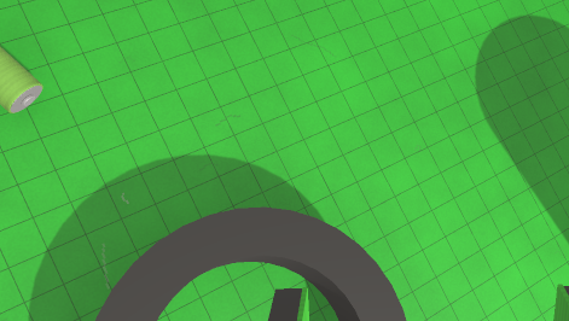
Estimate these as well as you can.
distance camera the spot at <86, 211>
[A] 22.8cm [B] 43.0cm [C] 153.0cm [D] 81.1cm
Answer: A
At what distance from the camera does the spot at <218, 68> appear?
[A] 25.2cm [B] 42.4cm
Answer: A
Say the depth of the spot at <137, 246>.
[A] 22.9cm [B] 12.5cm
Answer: A
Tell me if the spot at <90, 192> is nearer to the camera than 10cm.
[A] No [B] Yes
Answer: A
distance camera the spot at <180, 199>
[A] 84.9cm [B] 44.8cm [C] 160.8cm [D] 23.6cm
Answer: D
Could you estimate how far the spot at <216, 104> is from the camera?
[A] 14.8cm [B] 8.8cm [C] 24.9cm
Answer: C
